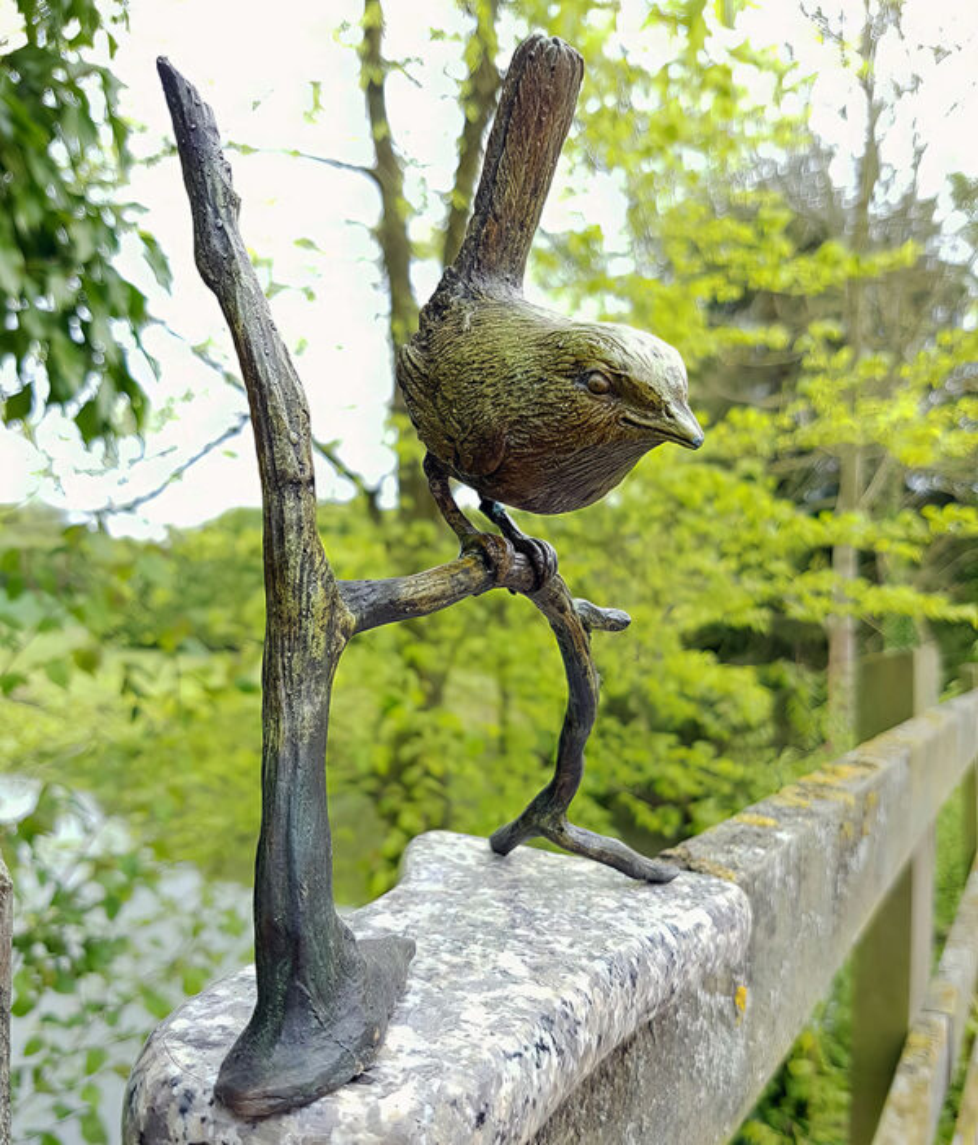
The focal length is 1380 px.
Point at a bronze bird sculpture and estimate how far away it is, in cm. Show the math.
Pixel: (524, 353)
Endpoints: (519, 49), (538, 583)
Span in pixels = sqrt((538 - 519)**2 + (583 - 49)**2) = 534 px
Real span ~ 12.8 cm
Depth = focal length * real span / span in pixels = 1380 * 12.8 / 534 = 33.1 cm
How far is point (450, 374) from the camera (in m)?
0.33
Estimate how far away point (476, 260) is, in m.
0.36
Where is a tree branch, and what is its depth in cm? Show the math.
Pixel: (297, 679)
Endpoints: (167, 67), (321, 1087)
Span in pixels = sqrt((321 - 167)**2 + (1087 - 67)**2) = 1032 px
Real span ~ 21.3 cm
Depth = focal length * real span / span in pixels = 1380 * 21.3 / 1032 = 28.5 cm
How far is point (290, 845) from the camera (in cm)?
28.3
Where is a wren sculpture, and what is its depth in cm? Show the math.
Pixel: (476, 436)
Endpoints: (297, 1105), (533, 36)
Span in pixels = sqrt((533 - 297)**2 + (1105 - 36)**2) = 1095 px
Real span ~ 24.8 cm
Depth = focal length * real span / span in pixels = 1380 * 24.8 / 1095 = 31.3 cm
